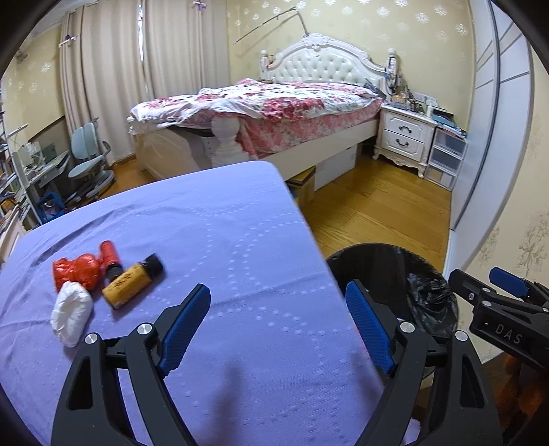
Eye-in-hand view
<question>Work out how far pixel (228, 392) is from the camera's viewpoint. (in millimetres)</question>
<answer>107 mm</answer>
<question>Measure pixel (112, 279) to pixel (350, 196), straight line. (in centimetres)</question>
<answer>137.5 cm</answer>
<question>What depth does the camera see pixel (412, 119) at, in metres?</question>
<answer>1.339 m</answer>
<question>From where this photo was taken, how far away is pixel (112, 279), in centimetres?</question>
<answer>15.8 cm</answer>
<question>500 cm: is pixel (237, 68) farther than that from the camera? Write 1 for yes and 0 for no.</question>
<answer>0</answer>
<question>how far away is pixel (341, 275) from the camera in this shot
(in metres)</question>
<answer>0.381 m</answer>
